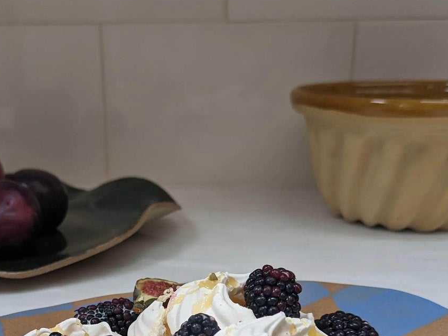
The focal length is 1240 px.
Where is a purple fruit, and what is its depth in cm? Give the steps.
Position in the image: (3, 218)
Edge pixels: (2, 258), (5, 179)
Span in pixels = sqrt((5 - 2)^2 + (258 - 179)^2) = 79 px
Real span: about 4.6 cm
Distance from the camera = focal length * real span / span in pixels = 1240 * 4.6 / 79 = 72.2 cm
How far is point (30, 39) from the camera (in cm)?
90.3
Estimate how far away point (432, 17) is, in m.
0.881
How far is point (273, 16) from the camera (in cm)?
88.9
